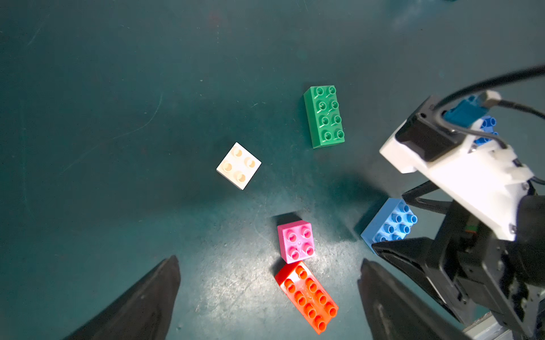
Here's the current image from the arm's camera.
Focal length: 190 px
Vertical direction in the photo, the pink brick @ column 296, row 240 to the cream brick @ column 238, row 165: up.
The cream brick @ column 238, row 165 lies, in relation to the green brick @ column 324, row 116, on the left side of it in the image.
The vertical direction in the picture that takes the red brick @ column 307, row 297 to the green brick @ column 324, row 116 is up.
